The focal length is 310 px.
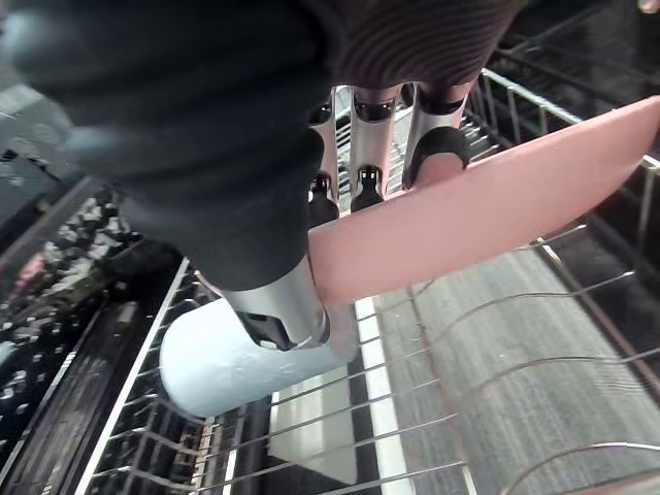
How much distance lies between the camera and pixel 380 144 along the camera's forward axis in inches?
6.01

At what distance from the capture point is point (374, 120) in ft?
0.480

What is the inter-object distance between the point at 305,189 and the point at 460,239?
73 millimetres

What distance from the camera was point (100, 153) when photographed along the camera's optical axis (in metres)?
0.047

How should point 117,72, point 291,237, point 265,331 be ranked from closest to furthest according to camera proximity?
1. point 117,72
2. point 291,237
3. point 265,331

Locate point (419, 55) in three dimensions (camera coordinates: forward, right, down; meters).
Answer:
(0.067, 0.021, -0.044)

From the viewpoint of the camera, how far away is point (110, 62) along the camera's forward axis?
3.9 cm

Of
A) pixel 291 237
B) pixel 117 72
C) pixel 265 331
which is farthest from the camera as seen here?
pixel 265 331

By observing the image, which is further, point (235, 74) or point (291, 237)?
point (291, 237)

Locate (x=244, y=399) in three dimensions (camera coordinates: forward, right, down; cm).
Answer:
(15.5, -3.7, 6.9)

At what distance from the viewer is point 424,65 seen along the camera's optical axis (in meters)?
0.071

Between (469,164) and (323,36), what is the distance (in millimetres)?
80

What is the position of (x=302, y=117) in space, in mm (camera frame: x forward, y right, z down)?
(53, -3, -24)

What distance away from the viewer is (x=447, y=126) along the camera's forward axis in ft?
0.361

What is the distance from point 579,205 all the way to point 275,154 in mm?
116

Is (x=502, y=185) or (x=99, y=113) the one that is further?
(x=502, y=185)

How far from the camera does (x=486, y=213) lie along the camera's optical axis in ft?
0.351

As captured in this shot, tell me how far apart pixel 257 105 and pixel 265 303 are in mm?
48

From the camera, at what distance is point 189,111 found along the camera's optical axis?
41mm

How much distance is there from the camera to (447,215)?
106 millimetres

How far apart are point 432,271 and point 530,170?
0.045 metres

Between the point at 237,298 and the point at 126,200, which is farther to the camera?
the point at 237,298

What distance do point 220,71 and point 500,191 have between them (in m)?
0.095
